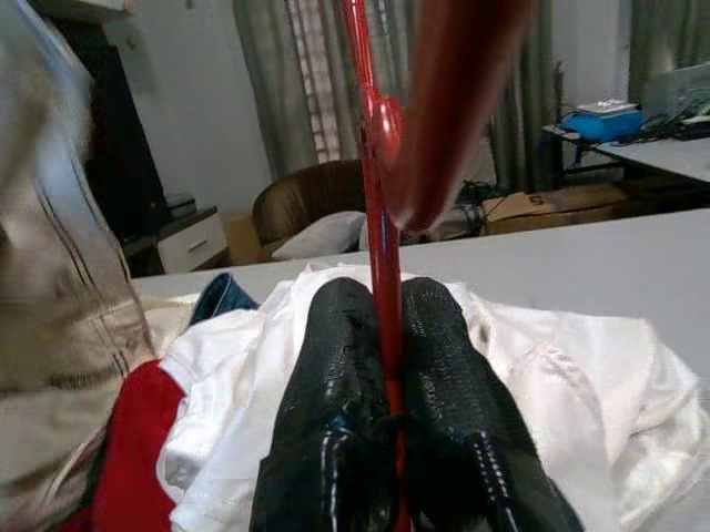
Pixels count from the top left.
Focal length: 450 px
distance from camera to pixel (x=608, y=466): 22 cm
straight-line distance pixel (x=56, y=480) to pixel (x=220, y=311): 17 cm
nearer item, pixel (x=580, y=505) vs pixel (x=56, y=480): pixel (x=580, y=505)
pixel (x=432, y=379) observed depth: 7 cm
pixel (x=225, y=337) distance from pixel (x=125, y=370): 10 cm
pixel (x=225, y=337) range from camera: 32 cm
